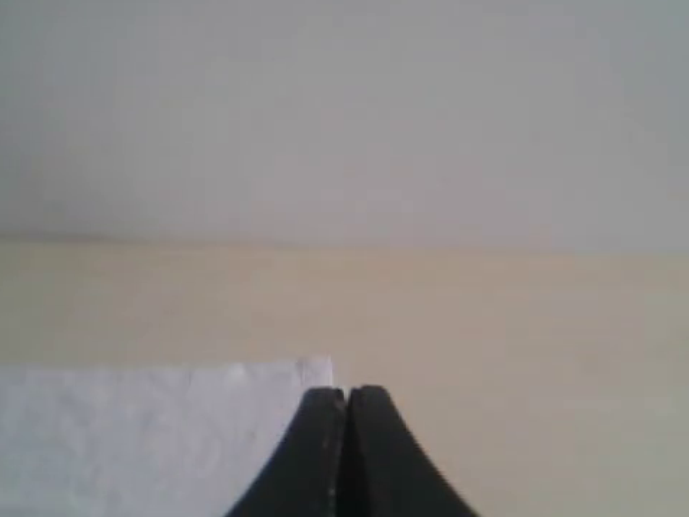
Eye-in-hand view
[request] What's the as-the-crow-flies distance from point (499, 318) to point (413, 52) in centimetres? Reply in plain English.
[reply] 22.0cm or so.
[request] Please report the distance between the lens and point (413, 52). (in centimetres) Reply in plain English.
[reply] Close to 48.4cm.
[request] Relative to the camera, is point (499, 318) nearer than point (31, 28)? True or false?
[reply] false
[request] Answer this for the image: point (202, 213) closer to the camera than point (103, 504)? True or false?
[reply] false
[request] Depth check: is point (610, 308) in front of point (561, 20) from the camera's point of view? True or false?
[reply] false
[request] I need the actual distance from point (103, 504) to point (202, 213), not the on-screen one. (in centimetres) Reply in plain English.
[reply] Approximately 25.4cm.
